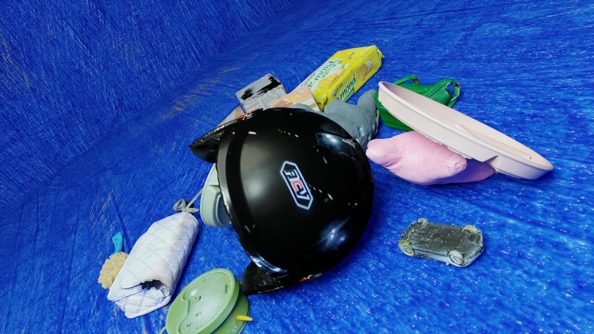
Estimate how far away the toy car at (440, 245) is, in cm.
50.6
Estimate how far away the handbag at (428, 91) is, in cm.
78.6
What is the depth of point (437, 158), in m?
0.533
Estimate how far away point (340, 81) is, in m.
1.042
